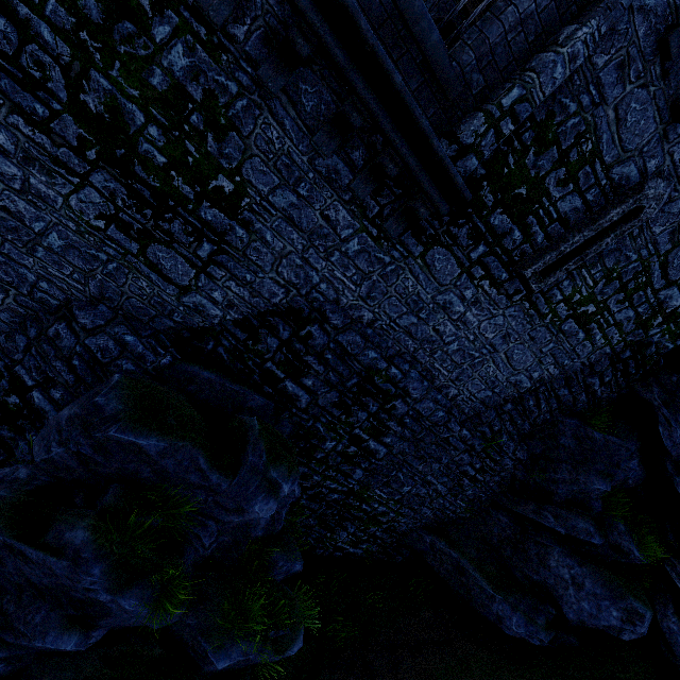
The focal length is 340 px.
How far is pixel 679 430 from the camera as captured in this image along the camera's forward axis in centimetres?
875

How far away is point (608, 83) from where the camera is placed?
196 inches

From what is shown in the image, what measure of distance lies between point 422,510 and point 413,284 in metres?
8.04

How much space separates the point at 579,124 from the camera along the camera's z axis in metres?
5.29

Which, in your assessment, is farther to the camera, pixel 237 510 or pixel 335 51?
pixel 237 510

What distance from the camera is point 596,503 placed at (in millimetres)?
10508

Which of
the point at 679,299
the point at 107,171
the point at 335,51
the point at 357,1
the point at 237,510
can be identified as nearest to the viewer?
the point at 335,51

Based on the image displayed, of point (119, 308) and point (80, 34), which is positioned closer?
point (80, 34)

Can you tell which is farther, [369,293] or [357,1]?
[369,293]

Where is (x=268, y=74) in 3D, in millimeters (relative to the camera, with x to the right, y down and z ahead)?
(-922, -3408, 4371)

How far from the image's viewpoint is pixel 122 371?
636 centimetres

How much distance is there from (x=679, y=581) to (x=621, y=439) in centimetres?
525

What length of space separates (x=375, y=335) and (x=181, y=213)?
14.2 ft

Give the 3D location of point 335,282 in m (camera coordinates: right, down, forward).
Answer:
(-0.09, -1.12, 6.59)

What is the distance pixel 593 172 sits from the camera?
577 centimetres

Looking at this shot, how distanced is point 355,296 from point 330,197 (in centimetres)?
199

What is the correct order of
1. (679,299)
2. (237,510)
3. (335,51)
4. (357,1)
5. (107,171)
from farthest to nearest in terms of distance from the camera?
(679,299), (237,510), (107,171), (357,1), (335,51)

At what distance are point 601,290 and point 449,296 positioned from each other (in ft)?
11.1

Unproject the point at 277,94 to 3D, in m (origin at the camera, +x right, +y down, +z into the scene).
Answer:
(-0.86, -3.40, 4.70)

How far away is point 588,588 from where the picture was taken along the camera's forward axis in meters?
9.91

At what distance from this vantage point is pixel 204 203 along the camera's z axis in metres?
5.48

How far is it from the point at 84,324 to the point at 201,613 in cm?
646

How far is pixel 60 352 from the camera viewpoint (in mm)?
6430
